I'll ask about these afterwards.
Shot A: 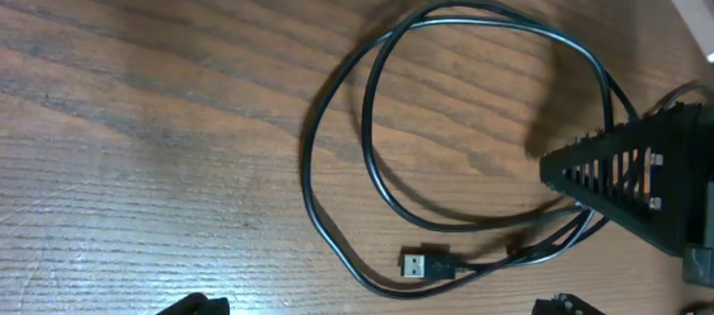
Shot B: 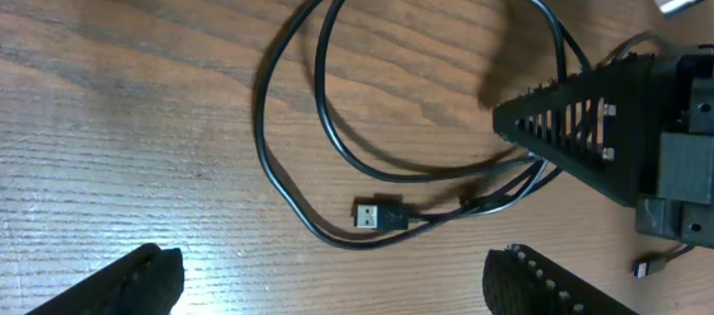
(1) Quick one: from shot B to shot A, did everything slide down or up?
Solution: Down
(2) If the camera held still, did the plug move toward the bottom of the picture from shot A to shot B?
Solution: No
